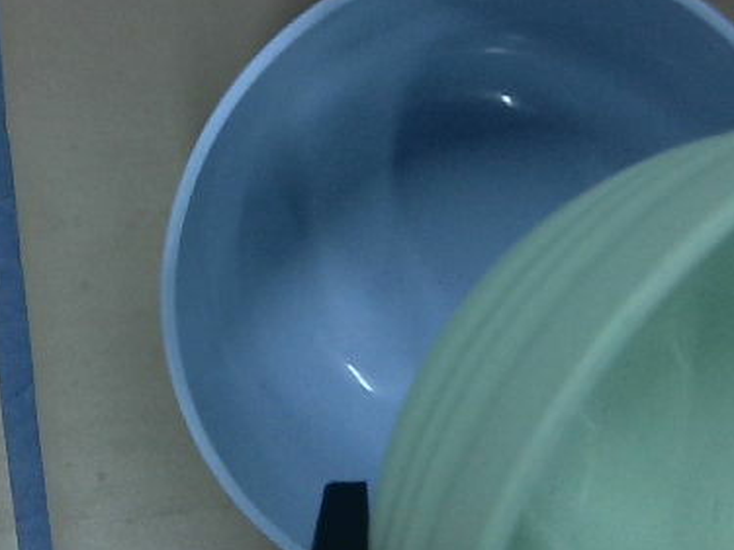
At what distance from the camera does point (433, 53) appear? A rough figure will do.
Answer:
23 cm
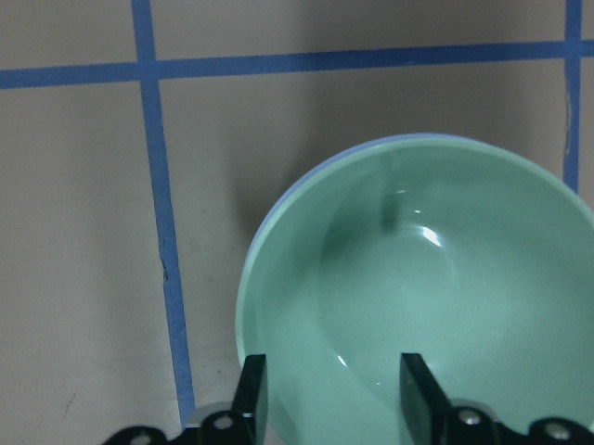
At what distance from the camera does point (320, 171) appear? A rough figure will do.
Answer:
17 cm
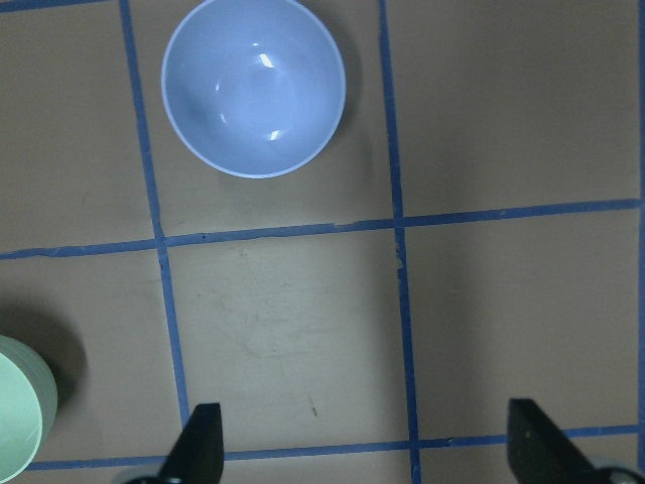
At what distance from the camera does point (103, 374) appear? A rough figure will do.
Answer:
49 cm
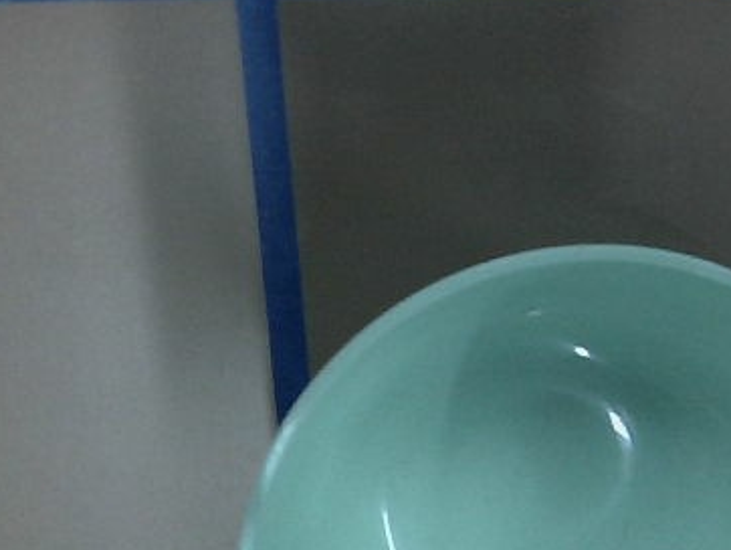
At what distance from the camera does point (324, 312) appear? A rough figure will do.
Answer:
25 cm
